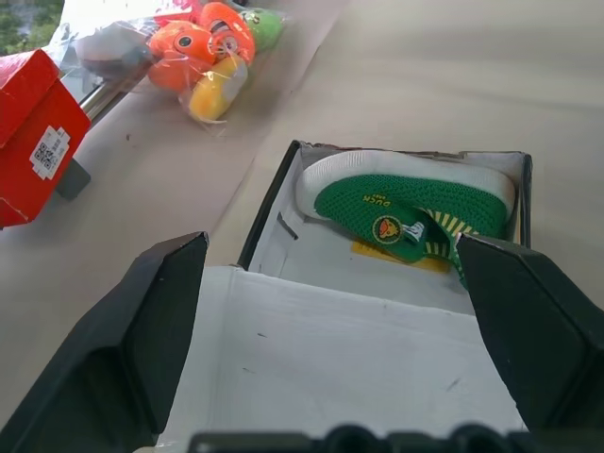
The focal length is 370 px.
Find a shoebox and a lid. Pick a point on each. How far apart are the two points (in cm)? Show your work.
Shoebox: pixel (44, 125), depth ≈ 34.2 cm
Lid: pixel (101, 396), depth ≈ 5.9 cm
Difference across the image ≈ 24.0 cm
Depth difference = 34.2 - 5.9 = 28.3 cm
Distance = sqrt(difference across the image^2 + depth difference^2) = sqrt(24.0^2 + 28.3^2) = 37.1 cm
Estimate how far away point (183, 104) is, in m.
0.439
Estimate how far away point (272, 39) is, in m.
0.481
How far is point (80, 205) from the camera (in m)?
0.404
